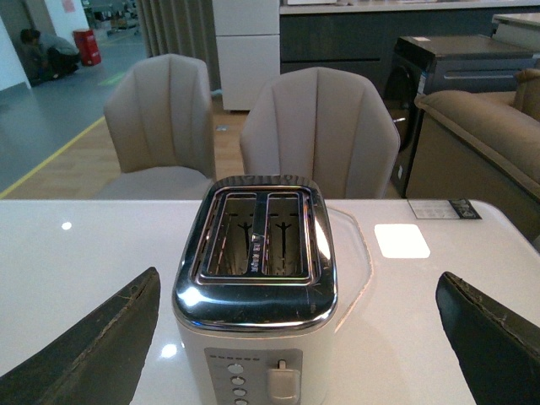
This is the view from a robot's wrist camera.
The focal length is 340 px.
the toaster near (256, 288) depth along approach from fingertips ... 144 millimeters
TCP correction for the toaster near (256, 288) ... left 20 millimeters and down 140 millimeters
